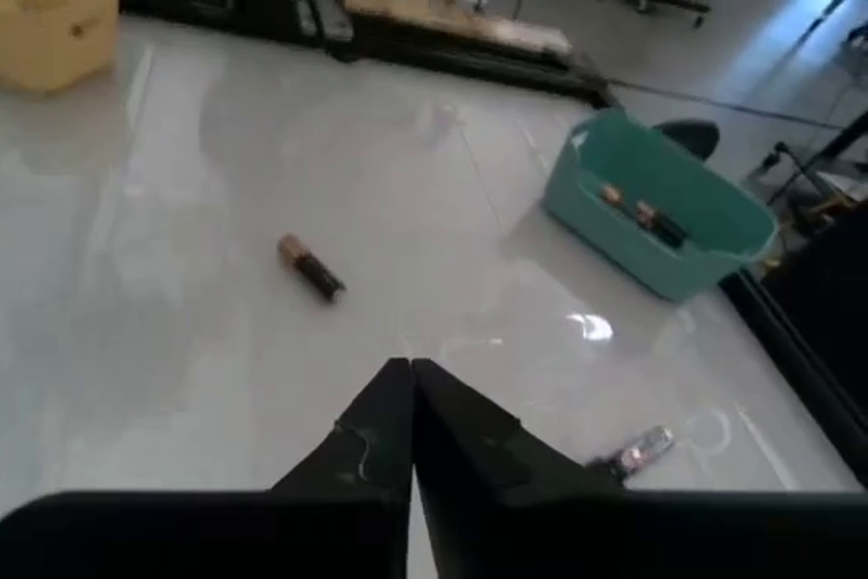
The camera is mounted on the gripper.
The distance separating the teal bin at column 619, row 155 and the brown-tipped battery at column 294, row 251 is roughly 30.7 cm.
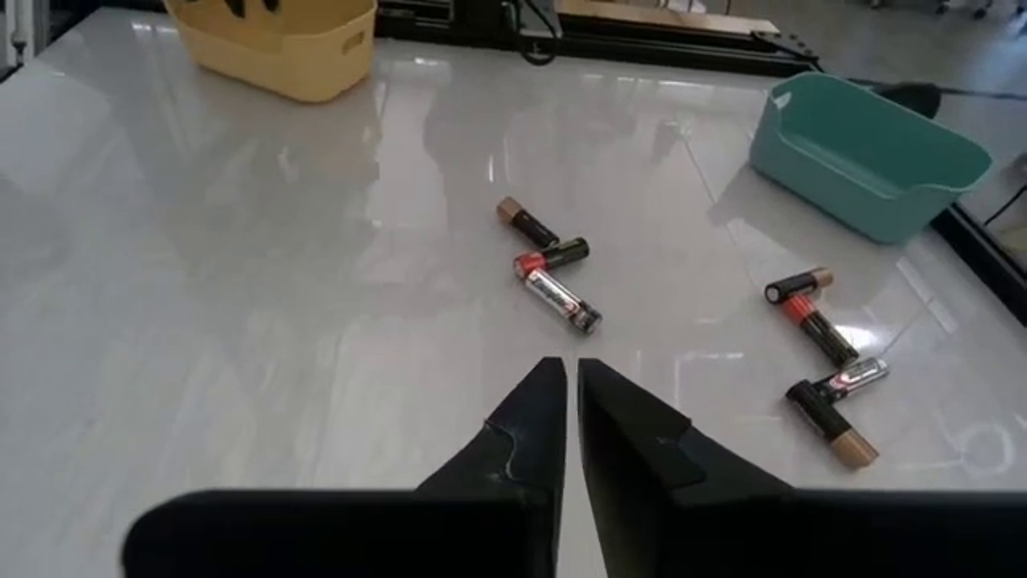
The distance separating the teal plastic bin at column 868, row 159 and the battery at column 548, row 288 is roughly 33.6 cm.
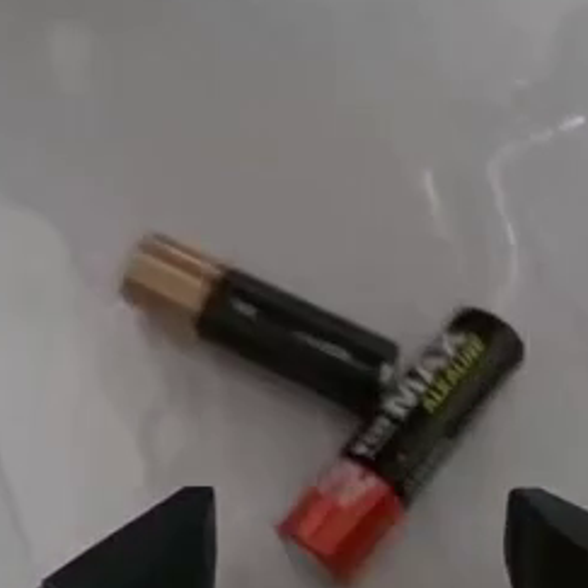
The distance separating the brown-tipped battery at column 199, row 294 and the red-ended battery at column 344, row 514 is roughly 4.5 cm.
